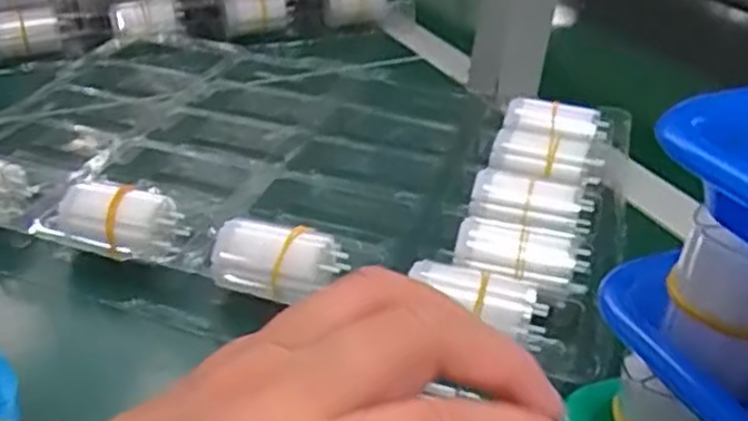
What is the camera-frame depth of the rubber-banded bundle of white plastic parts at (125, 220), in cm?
41.6
